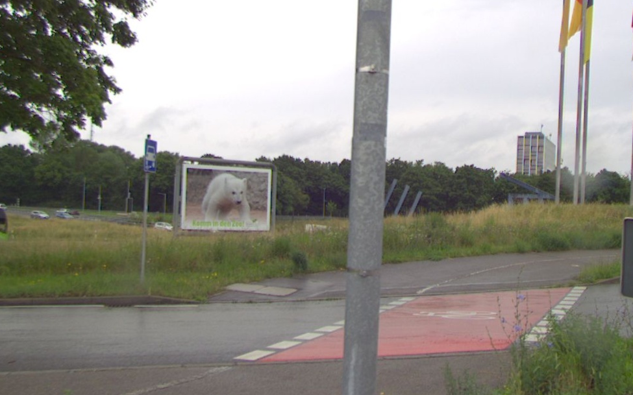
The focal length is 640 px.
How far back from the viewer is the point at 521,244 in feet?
67.7

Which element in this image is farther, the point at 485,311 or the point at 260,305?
the point at 260,305

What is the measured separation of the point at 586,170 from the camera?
47.5 m

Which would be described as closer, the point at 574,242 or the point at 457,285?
the point at 457,285

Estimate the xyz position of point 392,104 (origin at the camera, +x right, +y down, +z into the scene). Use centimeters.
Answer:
(39, -46, 329)

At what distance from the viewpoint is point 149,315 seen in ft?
33.5

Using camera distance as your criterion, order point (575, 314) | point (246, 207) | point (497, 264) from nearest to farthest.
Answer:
point (575, 314), point (497, 264), point (246, 207)

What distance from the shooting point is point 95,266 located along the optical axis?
14476 millimetres

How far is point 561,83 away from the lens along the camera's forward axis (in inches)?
1780

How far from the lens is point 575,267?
17.3 m

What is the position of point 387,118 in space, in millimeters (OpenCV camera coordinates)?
(371, -392, 3311)

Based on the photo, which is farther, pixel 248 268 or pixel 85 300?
pixel 248 268

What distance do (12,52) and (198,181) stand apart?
35927 mm

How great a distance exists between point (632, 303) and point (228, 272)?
980 centimetres

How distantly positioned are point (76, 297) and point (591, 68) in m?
45.0

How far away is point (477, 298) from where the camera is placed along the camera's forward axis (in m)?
12.5

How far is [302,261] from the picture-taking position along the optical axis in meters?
15.7

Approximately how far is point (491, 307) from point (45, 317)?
7.11 m

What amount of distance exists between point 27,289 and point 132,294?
6.17 feet

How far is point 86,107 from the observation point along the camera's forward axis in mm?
14895

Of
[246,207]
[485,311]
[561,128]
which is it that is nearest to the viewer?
[485,311]

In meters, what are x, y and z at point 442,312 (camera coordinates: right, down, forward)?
(2.02, 1.78, 10.20)

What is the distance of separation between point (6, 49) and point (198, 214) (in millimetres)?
36222
